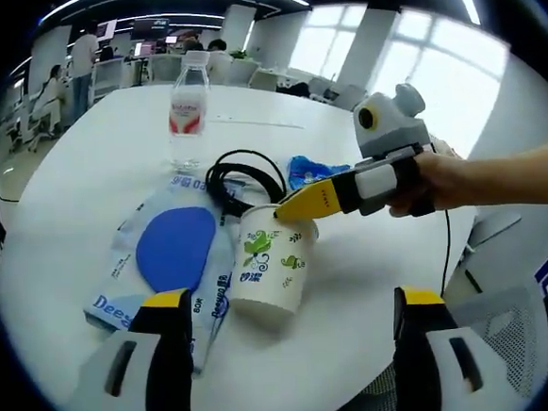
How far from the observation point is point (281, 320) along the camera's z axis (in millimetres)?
159

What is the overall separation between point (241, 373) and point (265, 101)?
875mm

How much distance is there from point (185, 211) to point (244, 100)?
2.158 ft

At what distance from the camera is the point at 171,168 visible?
28.0 centimetres

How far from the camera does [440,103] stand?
1.518 metres

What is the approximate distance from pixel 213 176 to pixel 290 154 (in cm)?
22.3

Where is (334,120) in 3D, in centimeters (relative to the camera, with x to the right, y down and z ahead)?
(27.8, -40.2, 84.7)

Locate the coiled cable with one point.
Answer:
(238,177)

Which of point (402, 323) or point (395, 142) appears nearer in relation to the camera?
point (402, 323)

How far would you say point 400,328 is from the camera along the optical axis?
6.8cm

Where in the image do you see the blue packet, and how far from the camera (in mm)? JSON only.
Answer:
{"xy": [311, 171], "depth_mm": 334}

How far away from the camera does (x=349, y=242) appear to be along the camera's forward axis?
0.256 metres

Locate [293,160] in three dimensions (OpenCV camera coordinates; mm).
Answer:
(30, -70, 304)

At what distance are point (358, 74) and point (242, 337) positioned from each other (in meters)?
3.321

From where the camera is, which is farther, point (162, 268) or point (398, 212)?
point (398, 212)

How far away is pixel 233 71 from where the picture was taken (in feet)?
5.640

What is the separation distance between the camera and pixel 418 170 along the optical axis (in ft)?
0.463

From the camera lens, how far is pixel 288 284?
0.138m

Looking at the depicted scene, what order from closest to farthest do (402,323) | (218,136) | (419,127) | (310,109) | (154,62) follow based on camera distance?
(402,323) < (419,127) < (218,136) < (310,109) < (154,62)
